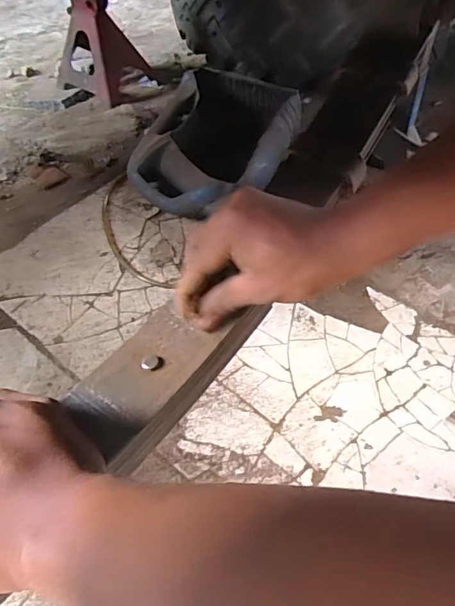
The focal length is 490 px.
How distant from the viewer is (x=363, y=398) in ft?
2.018

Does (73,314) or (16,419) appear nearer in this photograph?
(16,419)

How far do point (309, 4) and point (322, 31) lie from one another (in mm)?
55

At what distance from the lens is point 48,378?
0.640 metres

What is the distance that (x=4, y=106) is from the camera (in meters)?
1.116

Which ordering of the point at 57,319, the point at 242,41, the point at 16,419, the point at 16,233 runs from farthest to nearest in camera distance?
the point at 242,41 > the point at 16,233 > the point at 57,319 > the point at 16,419

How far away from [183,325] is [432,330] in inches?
17.53

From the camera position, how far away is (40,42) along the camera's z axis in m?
1.360

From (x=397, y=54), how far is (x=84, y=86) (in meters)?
0.793

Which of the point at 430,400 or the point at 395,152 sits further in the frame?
the point at 395,152

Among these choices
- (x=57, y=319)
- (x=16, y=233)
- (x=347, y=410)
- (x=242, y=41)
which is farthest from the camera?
(x=242, y=41)

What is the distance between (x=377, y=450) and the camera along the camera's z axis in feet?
1.867

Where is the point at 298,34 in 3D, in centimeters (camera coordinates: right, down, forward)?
(14.4, -54.5, 98.9)

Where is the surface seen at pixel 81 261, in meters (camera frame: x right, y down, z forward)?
(-0.232, -0.066, 0.770)

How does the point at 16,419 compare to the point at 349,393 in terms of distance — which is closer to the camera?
the point at 16,419

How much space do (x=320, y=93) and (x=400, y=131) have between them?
1.433 ft

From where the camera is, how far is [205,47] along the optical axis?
1.138m

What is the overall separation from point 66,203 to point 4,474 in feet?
2.249

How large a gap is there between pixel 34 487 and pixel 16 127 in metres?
0.961

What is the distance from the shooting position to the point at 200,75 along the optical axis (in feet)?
2.951

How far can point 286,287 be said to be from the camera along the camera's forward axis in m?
0.337

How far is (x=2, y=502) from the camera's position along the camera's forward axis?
24.1cm

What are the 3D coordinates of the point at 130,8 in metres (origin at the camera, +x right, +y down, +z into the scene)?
(-0.304, -0.921, 1.523)
